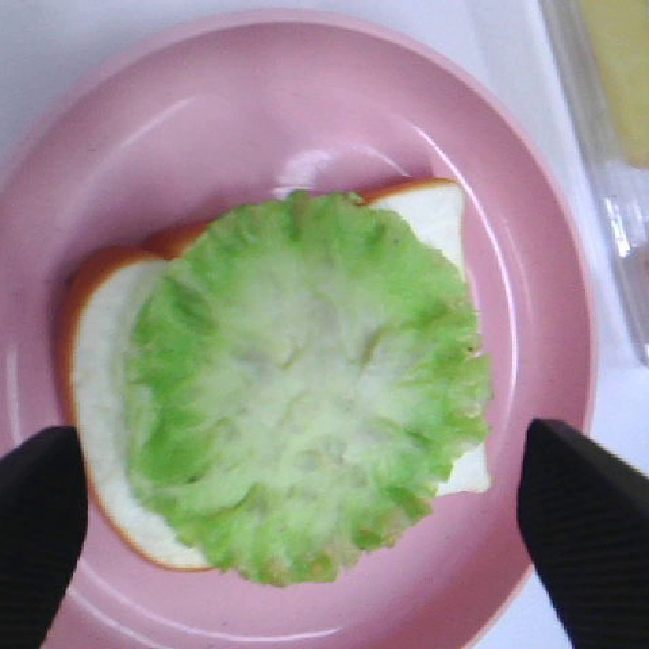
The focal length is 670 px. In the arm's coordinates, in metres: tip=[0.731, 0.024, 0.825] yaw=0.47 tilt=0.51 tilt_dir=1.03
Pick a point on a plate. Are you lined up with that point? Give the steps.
Plate: at (225, 111)
Spot straight below the gripper: (198, 392)
Error right in the image: about 0.014 m
Error up in the image: about 0.077 m
Image right, in the arm's axes = (cos(yaw), sin(yaw)) = (cos(0.47), sin(0.47)) = (0.892, 0.453)
Image up, in the arm's axes = (-sin(yaw), cos(yaw)) = (-0.453, 0.892)
Move = error right * image right + error up * image up = 0.014 * (0.892, 0.453) + 0.077 * (-0.453, 0.892) = (-0.022, 0.075) m
New position = tip + move = (0.731, 0.024) + (-0.022, 0.075) = (0.709, 0.099) m
Length of the move = sqrt((-0.022)^2 + 0.075^2) = 0.078 m
Lined up (within 0.02 m)? 0.078 >= 0.02, so no
